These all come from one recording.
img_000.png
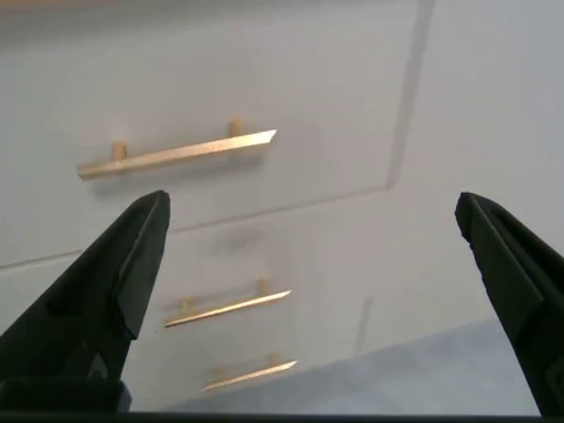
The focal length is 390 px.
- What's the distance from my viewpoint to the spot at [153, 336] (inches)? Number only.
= 19.0
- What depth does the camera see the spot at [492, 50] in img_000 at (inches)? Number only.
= 12.1
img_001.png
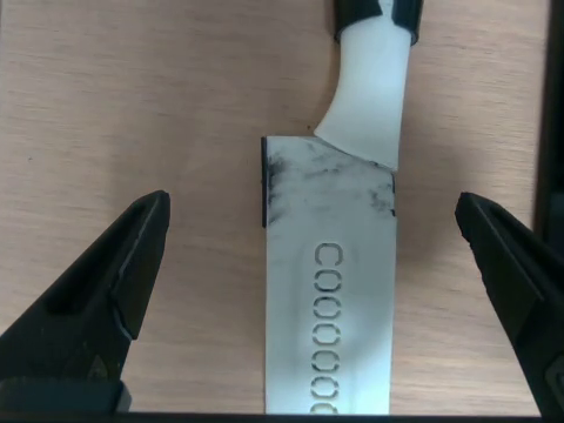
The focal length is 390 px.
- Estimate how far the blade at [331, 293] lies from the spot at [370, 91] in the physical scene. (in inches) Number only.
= 2.9
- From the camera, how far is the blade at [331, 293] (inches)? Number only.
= 5.4
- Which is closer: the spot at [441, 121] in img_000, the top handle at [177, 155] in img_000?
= top handle at [177, 155] in img_000
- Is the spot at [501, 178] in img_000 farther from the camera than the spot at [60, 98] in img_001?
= yes
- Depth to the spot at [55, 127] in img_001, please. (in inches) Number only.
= 5.8
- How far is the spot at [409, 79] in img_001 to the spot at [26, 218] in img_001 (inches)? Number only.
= 6.3
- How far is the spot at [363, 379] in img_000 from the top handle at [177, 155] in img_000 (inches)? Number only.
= 27.8
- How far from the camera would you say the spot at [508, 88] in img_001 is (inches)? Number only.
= 6.1
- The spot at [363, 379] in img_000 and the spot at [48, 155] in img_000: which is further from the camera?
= spot at [363, 379] in img_000
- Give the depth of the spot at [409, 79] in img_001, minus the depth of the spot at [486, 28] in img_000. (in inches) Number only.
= -5.4
